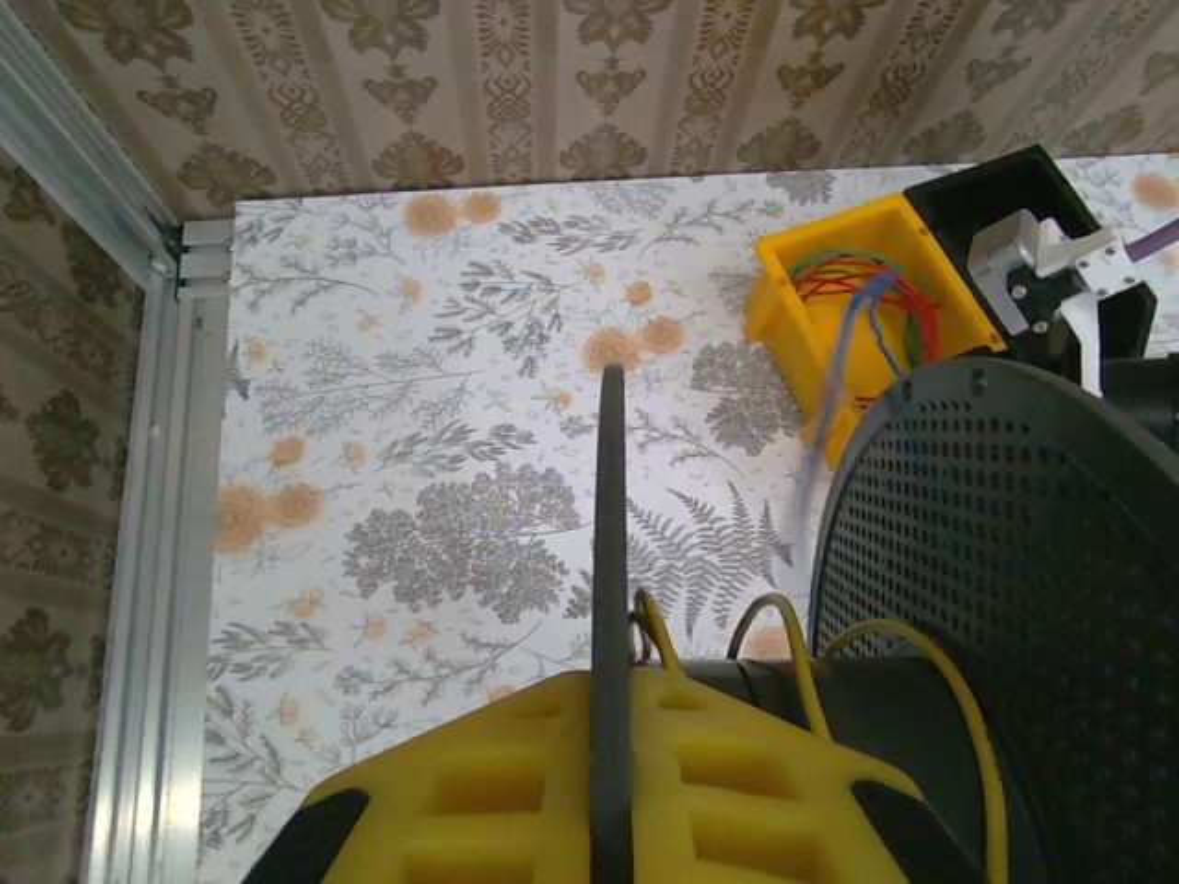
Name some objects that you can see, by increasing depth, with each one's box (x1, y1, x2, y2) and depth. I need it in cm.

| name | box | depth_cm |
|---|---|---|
| yellow plastic bin | [746, 195, 1006, 468] | 46.0 |
| red wire | [794, 258, 940, 361] | 50.0 |

